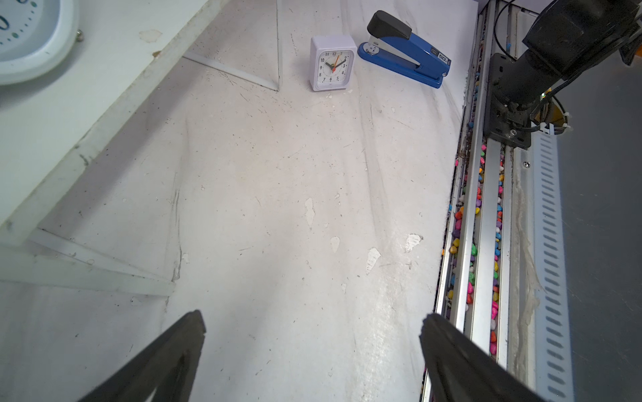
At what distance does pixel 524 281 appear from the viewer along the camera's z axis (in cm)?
27.5

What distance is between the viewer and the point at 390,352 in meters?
0.23

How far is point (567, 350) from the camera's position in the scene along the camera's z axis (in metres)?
0.25

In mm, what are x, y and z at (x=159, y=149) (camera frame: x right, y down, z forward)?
(-198, -57, 285)

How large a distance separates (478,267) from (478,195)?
100 millimetres

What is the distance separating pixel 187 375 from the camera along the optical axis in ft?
0.28

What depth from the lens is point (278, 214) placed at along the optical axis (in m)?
0.27

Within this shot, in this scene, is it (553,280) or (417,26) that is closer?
(553,280)

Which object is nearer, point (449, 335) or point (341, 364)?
point (449, 335)

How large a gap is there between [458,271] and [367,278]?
11.9cm

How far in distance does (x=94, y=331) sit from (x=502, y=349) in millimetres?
413

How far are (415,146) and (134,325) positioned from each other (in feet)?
1.28

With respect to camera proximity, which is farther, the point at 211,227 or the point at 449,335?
the point at 211,227

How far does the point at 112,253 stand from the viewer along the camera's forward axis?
0.770 ft

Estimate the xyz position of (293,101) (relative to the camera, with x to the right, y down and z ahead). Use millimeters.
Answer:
(-34, -137, 341)

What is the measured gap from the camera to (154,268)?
234 millimetres

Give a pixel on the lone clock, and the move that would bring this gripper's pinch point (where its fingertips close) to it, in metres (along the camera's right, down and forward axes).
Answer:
(333,64), offset (0.025, -0.229, 0.227)

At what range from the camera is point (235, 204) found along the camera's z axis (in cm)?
27.0
